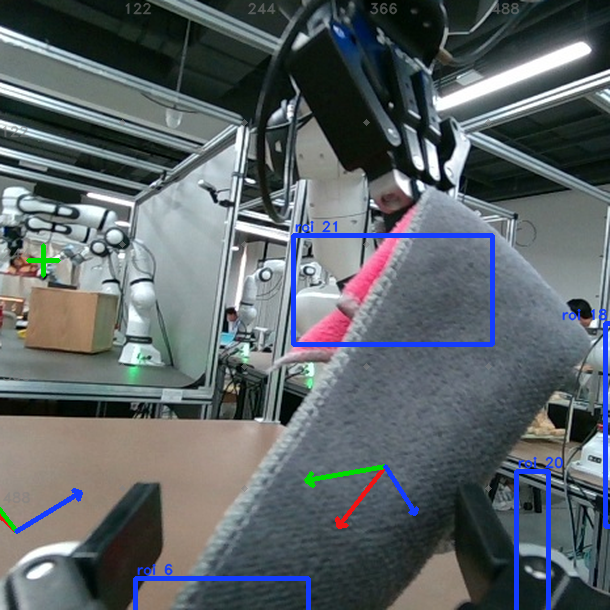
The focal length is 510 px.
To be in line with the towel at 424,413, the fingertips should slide 3.4 cm right.
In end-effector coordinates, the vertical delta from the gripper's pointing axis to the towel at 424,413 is 3.1 cm up.
